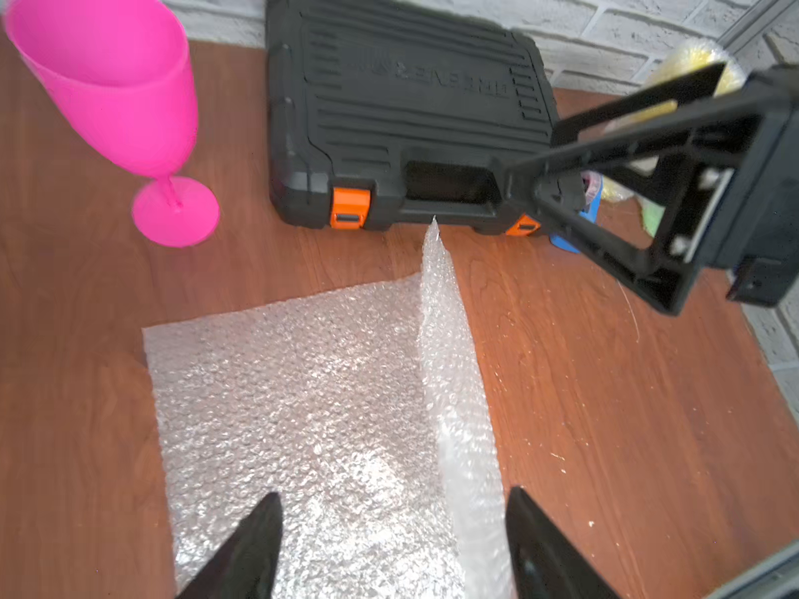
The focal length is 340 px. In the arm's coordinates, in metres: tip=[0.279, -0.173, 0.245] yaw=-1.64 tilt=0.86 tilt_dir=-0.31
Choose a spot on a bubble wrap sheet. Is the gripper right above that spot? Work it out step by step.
Bubble wrap sheet: at (320, 398)
Spot straight below the gripper: (329, 459)
Error right in the picture ≈ -0.011 m
Error up in the picture ≈ 0.049 m
Picture right, in the arm's axes = (cos(yaw), sin(yaw)) = (cos(-1.64), sin(-1.64)) = (-0.069, -0.998)
Picture up, in the arm's axes = (-sin(yaw), cos(yaw)) = (0.998, -0.069)
Move = error right · picture right + error up · picture up = -0.011 · (-0.069, -0.998) + 0.049 · (0.998, -0.069) = (0.050, 0.008) m
Target = tip + move = (0.279, -0.173) + (0.050, 0.008) = (0.329, -0.165) m
Length of the move = √(0.050² + 0.008²) = 0.051 m
Lined up (within 0.02 m)? 0.051 ≥ 0.02, so no
